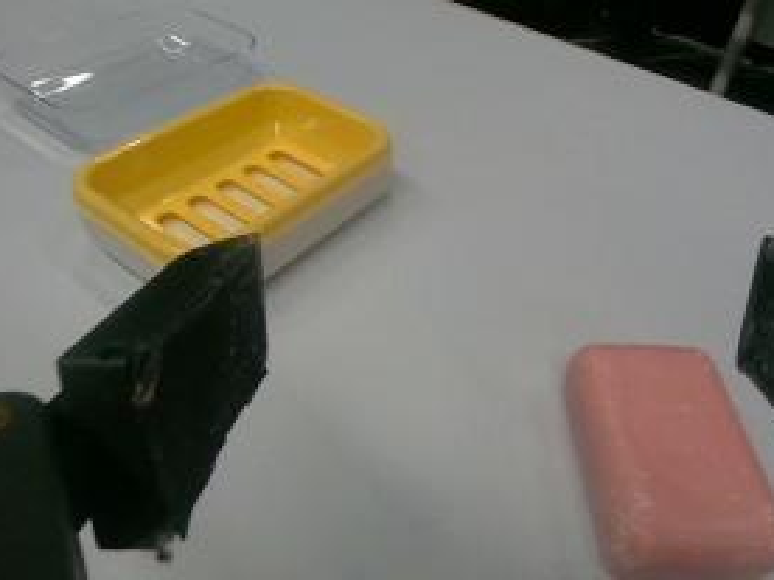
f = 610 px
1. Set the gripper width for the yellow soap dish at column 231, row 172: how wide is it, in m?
about 0.138 m
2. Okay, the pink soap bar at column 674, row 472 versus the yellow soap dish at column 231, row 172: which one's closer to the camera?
the pink soap bar
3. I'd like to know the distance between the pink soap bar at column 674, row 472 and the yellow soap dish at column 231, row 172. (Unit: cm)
about 24.2 cm
